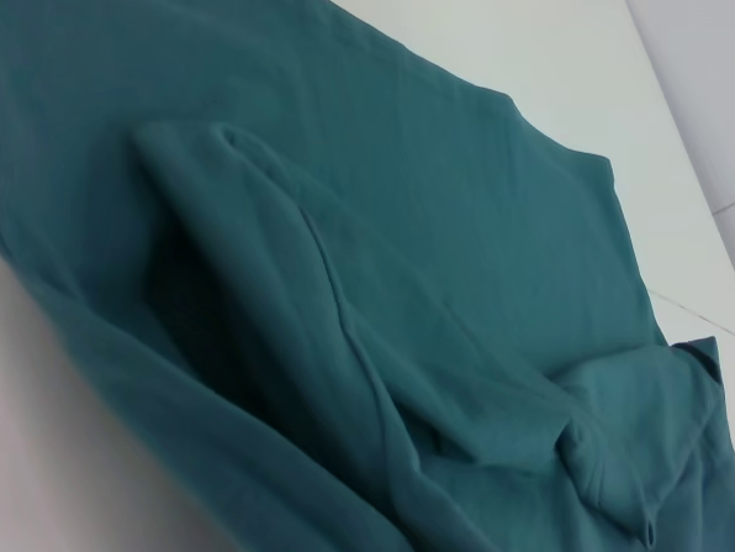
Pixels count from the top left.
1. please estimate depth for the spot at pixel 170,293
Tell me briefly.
From where the picture was taken, the spot at pixel 170,293 is about 27.1 cm away.
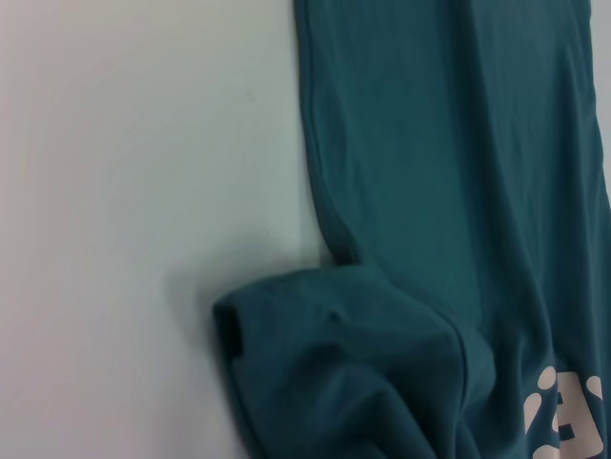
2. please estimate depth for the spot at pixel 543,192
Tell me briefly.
From where the picture was taken, the spot at pixel 543,192 is about 43.9 cm away.
